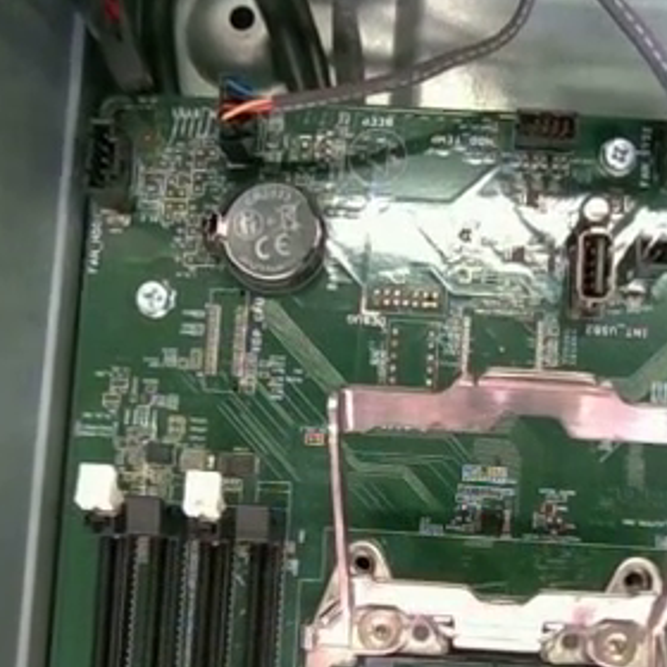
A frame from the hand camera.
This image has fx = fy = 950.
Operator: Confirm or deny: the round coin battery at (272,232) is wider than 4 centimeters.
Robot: No
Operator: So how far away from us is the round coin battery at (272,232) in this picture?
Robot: Roughly 0.191 meters
